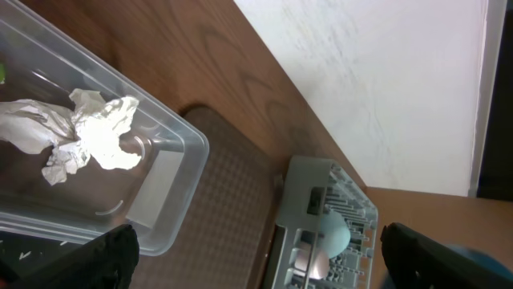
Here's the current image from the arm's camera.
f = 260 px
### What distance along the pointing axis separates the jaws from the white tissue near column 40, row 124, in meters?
About 0.135 meters, forward only.

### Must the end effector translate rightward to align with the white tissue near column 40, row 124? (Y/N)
N

